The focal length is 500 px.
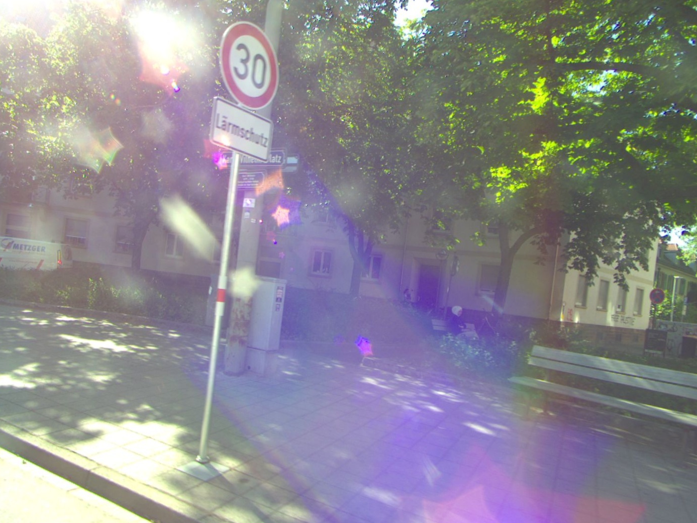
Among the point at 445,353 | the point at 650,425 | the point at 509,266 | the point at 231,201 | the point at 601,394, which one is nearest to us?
the point at 650,425

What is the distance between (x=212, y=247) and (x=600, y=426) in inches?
1062

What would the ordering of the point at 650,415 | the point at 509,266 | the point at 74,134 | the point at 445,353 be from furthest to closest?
the point at 509,266, the point at 74,134, the point at 445,353, the point at 650,415

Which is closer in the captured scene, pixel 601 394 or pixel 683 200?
pixel 601 394

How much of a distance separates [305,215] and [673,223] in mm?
15632

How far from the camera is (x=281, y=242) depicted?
99.6 ft

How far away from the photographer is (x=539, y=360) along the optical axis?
21.5ft

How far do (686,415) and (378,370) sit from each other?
405cm

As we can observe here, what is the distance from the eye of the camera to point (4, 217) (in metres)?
27.7

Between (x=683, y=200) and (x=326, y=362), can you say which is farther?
(x=683, y=200)

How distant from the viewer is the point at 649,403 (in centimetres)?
635

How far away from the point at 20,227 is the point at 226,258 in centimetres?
1243

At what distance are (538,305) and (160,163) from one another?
68.7 feet

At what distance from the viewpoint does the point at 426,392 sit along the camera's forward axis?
697 centimetres

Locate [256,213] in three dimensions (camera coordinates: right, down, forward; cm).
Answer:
(-126, -62, 670)

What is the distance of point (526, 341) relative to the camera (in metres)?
9.74

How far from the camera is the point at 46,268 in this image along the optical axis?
733 inches

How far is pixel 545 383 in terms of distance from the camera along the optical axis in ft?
23.6

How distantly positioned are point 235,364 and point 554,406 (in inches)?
167

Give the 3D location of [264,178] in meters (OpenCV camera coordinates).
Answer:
(-1.12, -1.05, 6.50)

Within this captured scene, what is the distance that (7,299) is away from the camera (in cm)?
1067

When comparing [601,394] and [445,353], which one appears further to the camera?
[445,353]

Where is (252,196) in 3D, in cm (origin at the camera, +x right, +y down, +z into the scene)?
(-131, -84, 667)
